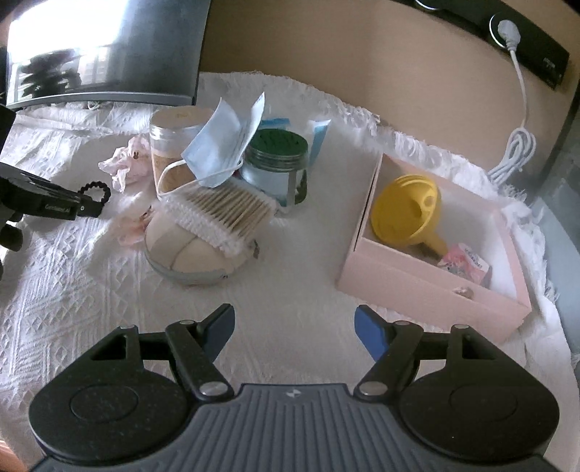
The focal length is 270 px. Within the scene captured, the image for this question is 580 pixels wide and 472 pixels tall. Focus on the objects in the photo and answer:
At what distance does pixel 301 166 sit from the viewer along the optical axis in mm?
281

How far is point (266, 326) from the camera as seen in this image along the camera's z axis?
0.213 metres

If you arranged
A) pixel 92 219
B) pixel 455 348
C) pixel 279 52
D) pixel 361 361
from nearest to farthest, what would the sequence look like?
pixel 455 348 < pixel 361 361 < pixel 92 219 < pixel 279 52

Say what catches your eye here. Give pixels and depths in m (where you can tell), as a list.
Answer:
- round pouch (192, 258): 0.209 m
- green-lidded jar (277, 167): 0.268 m
- hair tie (96, 191)
- pink box (435, 287): 0.208 m
- yellow funnel (410, 211): 0.307 m

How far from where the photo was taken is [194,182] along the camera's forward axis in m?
0.230

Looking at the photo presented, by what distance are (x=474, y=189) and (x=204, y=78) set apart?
1.540 ft

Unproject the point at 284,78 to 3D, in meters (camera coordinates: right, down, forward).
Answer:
(-0.011, -0.257, 0.362)

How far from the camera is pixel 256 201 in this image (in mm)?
238

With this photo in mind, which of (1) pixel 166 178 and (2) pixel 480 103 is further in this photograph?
(2) pixel 480 103

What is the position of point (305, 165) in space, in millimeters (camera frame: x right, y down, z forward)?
(15, -87, 286)

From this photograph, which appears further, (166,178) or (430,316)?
(166,178)

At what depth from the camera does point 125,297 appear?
0.669ft

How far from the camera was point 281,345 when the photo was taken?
8.00 inches

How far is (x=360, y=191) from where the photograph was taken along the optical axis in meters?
0.377

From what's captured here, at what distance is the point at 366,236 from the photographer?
0.303 m

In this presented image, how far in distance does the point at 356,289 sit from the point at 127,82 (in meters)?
0.436

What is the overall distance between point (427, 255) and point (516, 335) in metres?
0.159

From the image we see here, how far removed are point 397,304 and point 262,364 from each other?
0.133 meters
